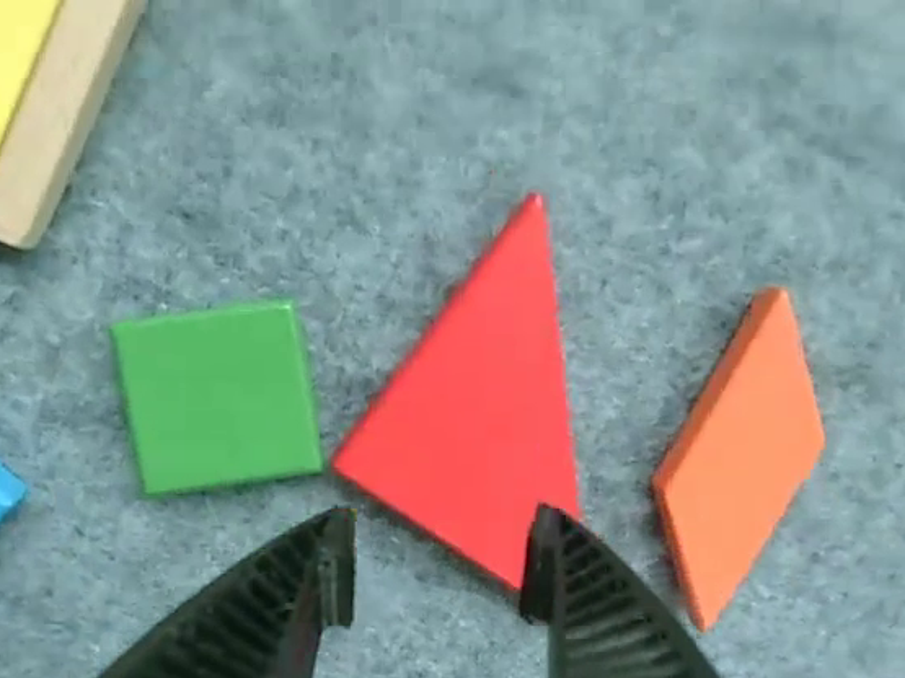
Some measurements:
Q1. From this photo, how wide is the green square?
A: 3.6cm
B: 15.3cm
C: 1.8cm
D: 7.5cm
A1. A: 3.6cm

Q2. In the actual world, the red triangle at (481,393) is how far from the orange parallelogram at (742,449)?
A: 5.7cm
B: 2.6cm
A2. A: 5.7cm

